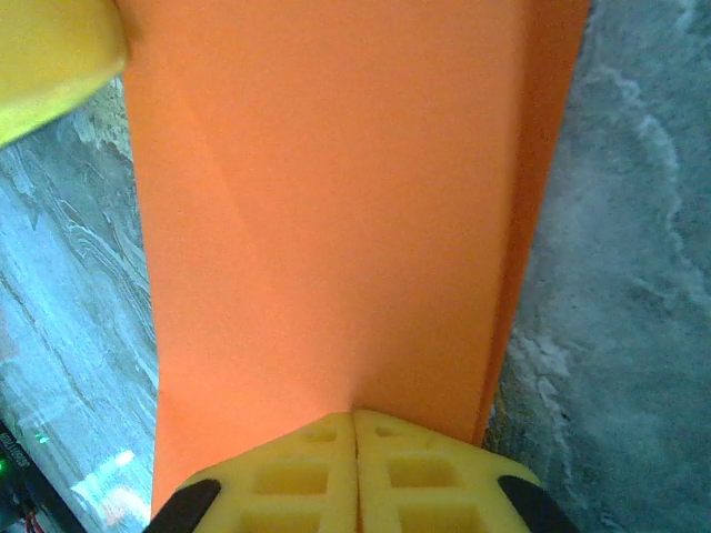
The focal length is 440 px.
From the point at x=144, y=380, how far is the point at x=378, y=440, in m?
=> approx 0.113 metres
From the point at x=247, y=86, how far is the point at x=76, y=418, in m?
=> approx 0.226 metres
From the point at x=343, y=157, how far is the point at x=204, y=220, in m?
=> approx 0.044 metres
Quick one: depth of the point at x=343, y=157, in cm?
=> The camera is 7.2 centimetres from the point at x=343, y=157.
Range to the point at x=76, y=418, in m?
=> The depth is 0.227 metres.
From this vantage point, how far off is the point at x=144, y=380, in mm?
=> Close to 155 millimetres.
